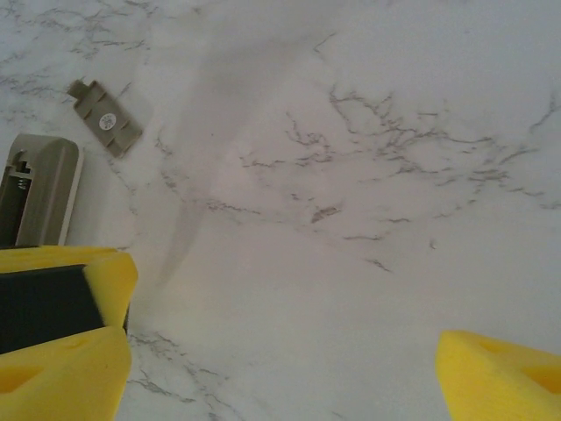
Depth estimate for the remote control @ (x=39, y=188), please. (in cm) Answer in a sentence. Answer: The remote control @ (x=39, y=188) sits about 19.3 centimetres away.
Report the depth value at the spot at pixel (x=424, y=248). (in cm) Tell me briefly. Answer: 14.8 centimetres from the camera.
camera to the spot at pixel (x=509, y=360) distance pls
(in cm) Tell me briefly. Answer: Maybe 7.1 centimetres.
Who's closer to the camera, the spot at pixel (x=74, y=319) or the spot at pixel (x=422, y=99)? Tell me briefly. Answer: The spot at pixel (x=74, y=319), it seems.
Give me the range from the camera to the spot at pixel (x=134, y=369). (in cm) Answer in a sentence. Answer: The depth is 18.1 centimetres.
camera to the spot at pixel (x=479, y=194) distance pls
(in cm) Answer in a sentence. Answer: I'd estimate 14.5 centimetres.
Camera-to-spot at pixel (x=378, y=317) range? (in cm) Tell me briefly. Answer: Roughly 14.9 centimetres from the viewpoint.
